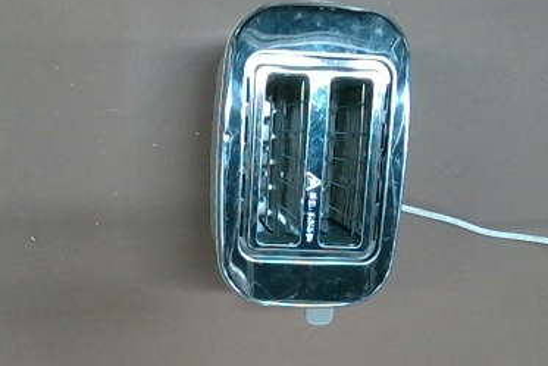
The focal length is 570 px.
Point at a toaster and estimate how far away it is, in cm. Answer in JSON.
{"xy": [313, 85], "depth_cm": 45.0}
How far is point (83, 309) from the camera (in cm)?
65.7
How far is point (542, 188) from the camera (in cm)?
66.5
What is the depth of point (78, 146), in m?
0.625
